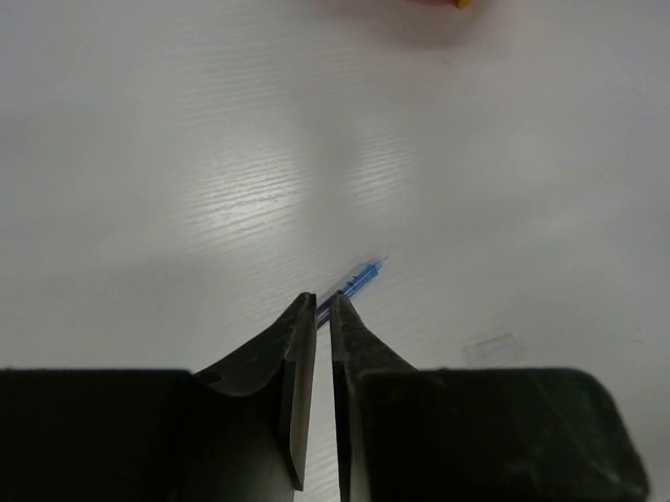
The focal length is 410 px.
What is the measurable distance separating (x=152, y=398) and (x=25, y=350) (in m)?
0.207

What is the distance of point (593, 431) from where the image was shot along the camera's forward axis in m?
0.031

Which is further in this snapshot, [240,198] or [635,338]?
[635,338]

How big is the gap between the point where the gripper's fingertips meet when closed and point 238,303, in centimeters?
8.9

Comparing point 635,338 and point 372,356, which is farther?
point 635,338

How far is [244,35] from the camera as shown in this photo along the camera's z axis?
0.256m

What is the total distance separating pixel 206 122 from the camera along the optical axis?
0.238m

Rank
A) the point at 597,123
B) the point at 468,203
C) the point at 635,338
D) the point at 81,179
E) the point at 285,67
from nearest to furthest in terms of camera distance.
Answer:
the point at 81,179, the point at 285,67, the point at 468,203, the point at 635,338, the point at 597,123

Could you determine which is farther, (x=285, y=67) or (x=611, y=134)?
(x=611, y=134)

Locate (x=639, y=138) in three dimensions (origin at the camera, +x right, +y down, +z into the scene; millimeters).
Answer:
(256, -101, 345)

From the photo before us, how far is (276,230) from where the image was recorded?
238mm

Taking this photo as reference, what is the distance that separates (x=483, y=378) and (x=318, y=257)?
0.689 ft

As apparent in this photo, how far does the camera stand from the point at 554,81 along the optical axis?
32.9 cm

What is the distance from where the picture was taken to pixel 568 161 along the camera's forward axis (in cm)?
31.6

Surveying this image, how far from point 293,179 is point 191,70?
0.290 feet

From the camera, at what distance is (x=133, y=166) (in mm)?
221

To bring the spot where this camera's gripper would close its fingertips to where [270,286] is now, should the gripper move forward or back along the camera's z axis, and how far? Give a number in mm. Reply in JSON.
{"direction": "forward", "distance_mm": 81}

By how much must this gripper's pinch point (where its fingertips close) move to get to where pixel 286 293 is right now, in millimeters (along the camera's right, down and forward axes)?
(-23, 4, 83)

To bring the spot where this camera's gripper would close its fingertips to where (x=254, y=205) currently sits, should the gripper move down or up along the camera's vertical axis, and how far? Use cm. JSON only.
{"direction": "up", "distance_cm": 4.6}

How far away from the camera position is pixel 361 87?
27.4 centimetres

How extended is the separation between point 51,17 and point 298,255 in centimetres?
18.9

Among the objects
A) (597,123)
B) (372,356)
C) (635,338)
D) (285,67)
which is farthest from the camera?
(597,123)

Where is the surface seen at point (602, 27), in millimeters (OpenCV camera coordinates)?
(234, -203, 359)

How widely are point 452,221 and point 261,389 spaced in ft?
0.767

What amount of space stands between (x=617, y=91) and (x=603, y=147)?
6.1 cm

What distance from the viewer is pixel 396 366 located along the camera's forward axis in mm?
80

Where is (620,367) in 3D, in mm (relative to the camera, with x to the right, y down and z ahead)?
(203, 80, 292)
